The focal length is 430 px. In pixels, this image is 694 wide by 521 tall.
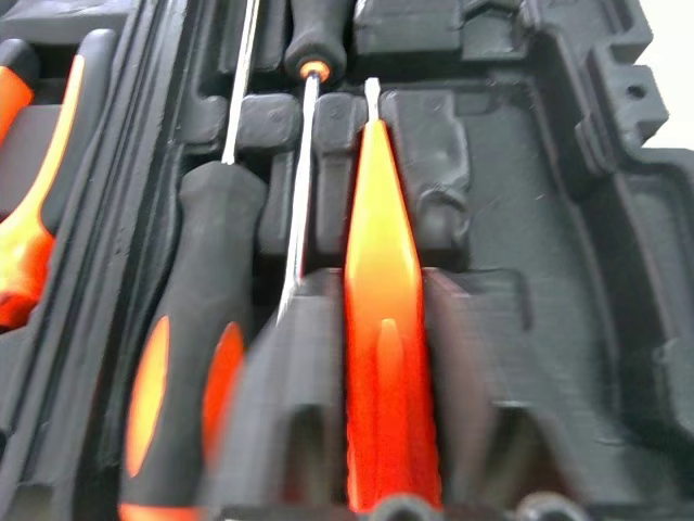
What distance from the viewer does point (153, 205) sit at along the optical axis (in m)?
0.114

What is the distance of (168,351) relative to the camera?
9.4 centimetres

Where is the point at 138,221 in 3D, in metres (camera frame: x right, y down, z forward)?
(-0.053, -0.011, 0.109)

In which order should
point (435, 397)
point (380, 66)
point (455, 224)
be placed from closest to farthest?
point (435, 397) < point (455, 224) < point (380, 66)

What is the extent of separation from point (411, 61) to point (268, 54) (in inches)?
1.91

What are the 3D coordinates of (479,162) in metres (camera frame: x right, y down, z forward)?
(0.041, -0.031, 0.132)

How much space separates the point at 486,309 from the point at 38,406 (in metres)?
0.096

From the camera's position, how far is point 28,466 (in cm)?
8.9

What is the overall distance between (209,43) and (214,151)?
4.6 centimetres

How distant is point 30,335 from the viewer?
9.9cm

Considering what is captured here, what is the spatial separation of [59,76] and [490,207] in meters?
0.156

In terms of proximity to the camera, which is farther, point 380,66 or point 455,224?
point 380,66

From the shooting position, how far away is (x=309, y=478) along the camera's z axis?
2.34 inches

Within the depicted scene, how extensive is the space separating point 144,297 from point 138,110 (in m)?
0.058

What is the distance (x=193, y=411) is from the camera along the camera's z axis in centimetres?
8.9

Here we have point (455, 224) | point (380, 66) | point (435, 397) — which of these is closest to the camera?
point (435, 397)

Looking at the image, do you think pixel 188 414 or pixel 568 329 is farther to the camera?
pixel 568 329

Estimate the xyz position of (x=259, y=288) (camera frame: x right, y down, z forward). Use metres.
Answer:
(-0.023, 0.007, 0.114)

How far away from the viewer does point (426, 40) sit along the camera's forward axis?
13.7cm

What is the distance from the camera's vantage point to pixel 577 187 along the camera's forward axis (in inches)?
4.73

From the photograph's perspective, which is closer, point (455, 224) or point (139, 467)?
point (139, 467)

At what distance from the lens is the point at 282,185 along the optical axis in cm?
11.9

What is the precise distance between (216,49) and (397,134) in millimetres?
75
